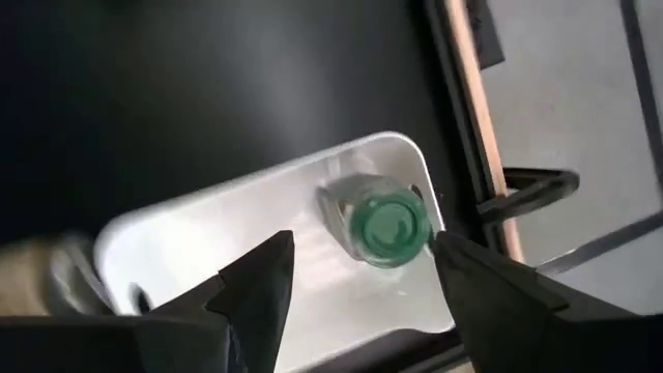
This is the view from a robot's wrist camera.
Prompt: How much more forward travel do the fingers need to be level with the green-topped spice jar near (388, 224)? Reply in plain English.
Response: To be level with the green-topped spice jar near (388, 224), the gripper must still advance 0.06 m.

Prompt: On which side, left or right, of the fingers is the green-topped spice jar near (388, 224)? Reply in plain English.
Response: To line up with the green-topped spice jar near (388, 224), the gripper must shift right.

